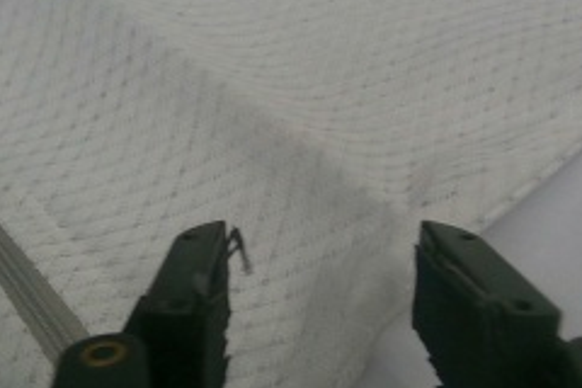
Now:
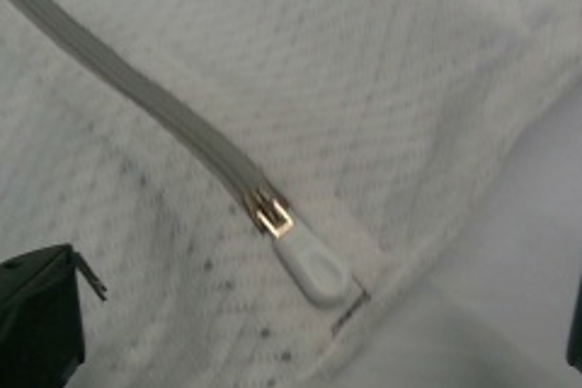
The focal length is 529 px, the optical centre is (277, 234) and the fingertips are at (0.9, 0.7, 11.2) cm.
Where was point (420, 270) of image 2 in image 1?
out of view
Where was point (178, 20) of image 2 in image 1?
[58, 166]
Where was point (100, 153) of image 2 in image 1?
out of view
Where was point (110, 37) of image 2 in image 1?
out of view
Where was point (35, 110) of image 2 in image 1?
out of view
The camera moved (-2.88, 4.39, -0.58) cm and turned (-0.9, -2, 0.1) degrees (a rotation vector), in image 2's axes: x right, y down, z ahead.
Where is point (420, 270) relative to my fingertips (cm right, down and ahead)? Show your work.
In image 1: out of view, so can't triangulate
Depth ≈ 13.0 cm
Right of the camera = (x − centre x) × depth ÷ focal length = (420 − 277) × 13.0 ÷ 529 = 3.5 cm
Down from the camera = (y − centre y) × depth ÷ focal length = (270 − 234) × 13.0 ÷ 529 = 0.9 cm
From the fingertips = (right, down, depth) − fingertips = (3.5, 0.9, 13.0) − (0.9, 0.7, 11.2) = (2.6, 0.2, 1.8) cm
Between the fingers? no
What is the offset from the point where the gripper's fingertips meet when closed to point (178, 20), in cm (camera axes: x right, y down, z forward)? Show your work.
In image 1: (58, 166)
Lens distortion: small
Without the rotation = (58, 166) rotated by (0.9, 2, -0.1) degrees = (79, 159)
Shift in y = 159 − 20 = 139 px
Pixels from centre = 159 − 234 = -75 px
Depth = (focal length × move down − pixels from centre × move ahead) ÷ shift = (529 × 4.39 − (-75) × (-0.58)) ÷ 139 = (2322.31 − 43.5) ÷ 139 = 2278.81 ÷ 139 = 16.4 cm
Right of the camera = (x − centre x) × depth ÷ focal length = (178 − 277) × 16.4 ÷ 529 = -3.1 cm
Down from the camera = (y − centre y) × depth ÷ focal length = (20 − 234) × 16.4 ÷ 529 = -6.6 cm
From the fingertips = (right, down, depth) − fingertips = (-3.1, -6.6, 16.4) − (0.9, 0.7, 11.2) = (-4.0, -7.3, 5.2) cm
Between the fingers? no
